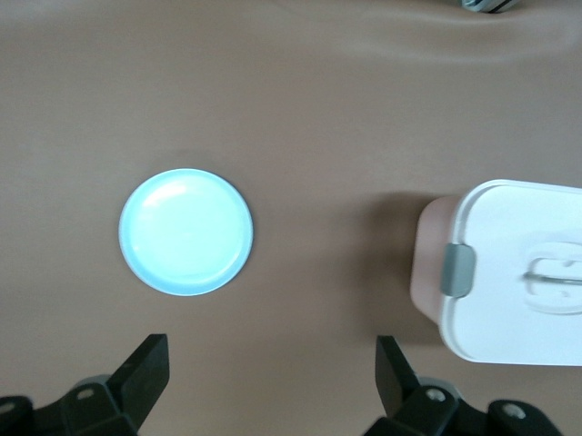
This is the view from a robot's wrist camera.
Before I do anything, I need to know how wide the blue plate is. Tell me briefly.
=> Somewhere near 18.8 centimetres.
Where along the depth axis is the blue plate, counting from the camera? Tell me briefly.
=> Estimated at 51.7 centimetres.
